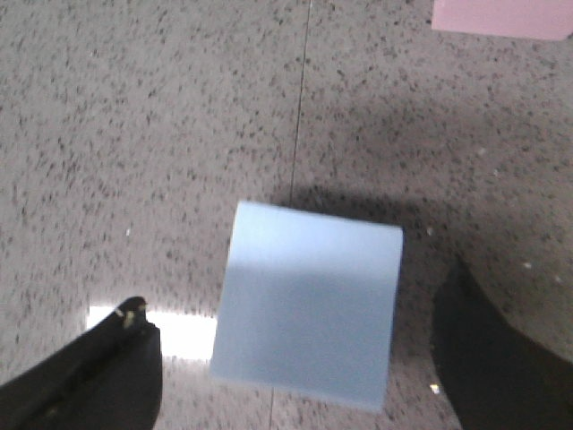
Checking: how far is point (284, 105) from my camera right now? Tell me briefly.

The depth is 22.0 cm.

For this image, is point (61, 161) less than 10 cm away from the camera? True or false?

false

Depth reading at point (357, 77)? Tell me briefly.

21.9 cm from the camera.

